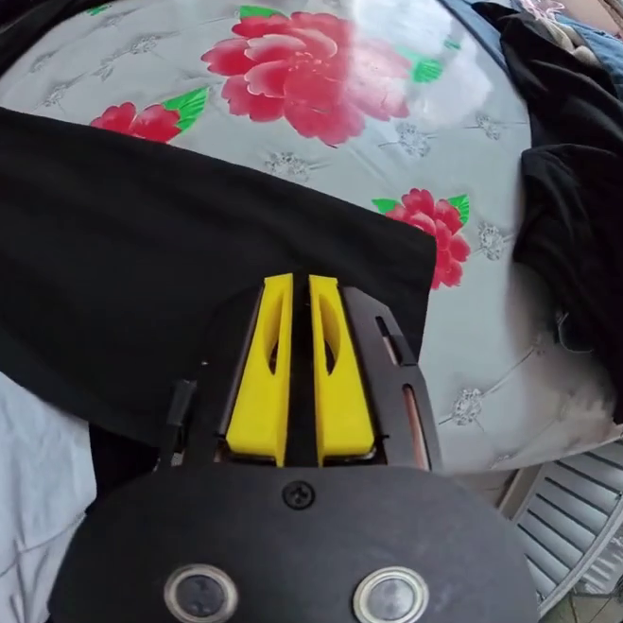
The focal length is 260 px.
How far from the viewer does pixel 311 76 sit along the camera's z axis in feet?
0.626

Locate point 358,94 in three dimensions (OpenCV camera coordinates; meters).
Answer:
(0.050, -0.204, 0.198)

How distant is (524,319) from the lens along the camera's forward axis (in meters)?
0.229

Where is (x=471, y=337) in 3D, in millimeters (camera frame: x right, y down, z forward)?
(144, 26, 216)

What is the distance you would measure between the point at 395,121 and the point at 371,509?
10.89 inches

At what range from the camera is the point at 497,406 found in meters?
0.224

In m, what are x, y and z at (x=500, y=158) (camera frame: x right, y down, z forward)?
(0.219, -0.166, 0.226)

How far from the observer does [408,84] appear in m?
0.207

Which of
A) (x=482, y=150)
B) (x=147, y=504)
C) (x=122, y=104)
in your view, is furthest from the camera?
(x=482, y=150)

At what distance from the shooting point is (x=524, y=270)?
0.229 meters

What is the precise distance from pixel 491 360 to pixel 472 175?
0.180 metres

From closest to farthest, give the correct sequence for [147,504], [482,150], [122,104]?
[147,504] < [122,104] < [482,150]

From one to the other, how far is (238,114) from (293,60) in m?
0.092

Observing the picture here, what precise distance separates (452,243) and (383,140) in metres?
0.110

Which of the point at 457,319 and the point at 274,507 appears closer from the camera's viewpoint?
the point at 274,507

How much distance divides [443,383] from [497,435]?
107 mm

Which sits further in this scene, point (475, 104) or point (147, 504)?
point (475, 104)

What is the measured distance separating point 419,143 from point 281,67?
15.3 cm

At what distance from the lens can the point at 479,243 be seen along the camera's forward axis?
0.714 feet

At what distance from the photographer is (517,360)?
0.228 metres

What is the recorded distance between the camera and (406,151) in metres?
0.205

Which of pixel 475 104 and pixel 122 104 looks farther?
pixel 475 104

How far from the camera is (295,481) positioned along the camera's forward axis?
0.164 feet
